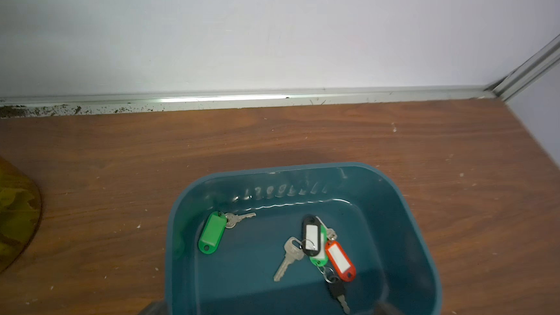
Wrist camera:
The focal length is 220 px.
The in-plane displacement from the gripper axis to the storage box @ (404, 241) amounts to 15.7 centimetres right and 7.8 centimetres down.
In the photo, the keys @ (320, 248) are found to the right of the gripper.
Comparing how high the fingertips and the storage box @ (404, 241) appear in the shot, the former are lower.
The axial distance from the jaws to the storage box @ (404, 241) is 12.8 centimetres.
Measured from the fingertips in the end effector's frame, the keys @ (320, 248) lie 6.6 centimetres right, 9.5 centimetres down and 13.6 centimetres forward.
